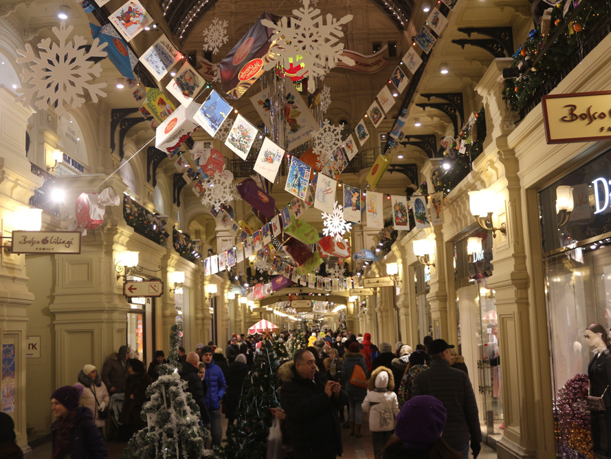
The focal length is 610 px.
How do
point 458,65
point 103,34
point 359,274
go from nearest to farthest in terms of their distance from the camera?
point 103,34
point 458,65
point 359,274

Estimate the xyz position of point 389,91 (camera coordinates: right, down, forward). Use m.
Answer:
(1.17, -1.93, 8.62)

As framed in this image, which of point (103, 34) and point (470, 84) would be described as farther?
point (470, 84)

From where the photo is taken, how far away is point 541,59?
612 centimetres

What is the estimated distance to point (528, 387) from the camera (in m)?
7.36

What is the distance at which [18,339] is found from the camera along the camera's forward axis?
27.0 ft

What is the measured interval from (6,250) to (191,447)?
4237 millimetres

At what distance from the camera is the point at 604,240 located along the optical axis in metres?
5.43

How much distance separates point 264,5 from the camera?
15.8m

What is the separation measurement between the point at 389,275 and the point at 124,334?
27.6 ft

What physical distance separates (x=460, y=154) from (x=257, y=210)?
622 cm

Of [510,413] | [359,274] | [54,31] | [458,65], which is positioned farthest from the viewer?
[359,274]

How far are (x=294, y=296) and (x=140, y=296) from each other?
27.7m

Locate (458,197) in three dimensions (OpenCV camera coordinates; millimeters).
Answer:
(2541, -538, 10314)

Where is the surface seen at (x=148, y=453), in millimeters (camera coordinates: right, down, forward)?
(-1335, 1909, 5207)

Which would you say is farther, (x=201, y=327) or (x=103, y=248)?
(x=201, y=327)

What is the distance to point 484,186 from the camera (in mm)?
8704

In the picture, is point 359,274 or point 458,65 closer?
point 458,65

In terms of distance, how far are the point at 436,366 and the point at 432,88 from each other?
266 inches

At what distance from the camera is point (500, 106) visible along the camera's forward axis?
764 cm

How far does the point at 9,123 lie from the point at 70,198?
3.01 meters

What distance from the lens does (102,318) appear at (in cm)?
1147

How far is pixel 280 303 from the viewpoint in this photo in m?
50.6
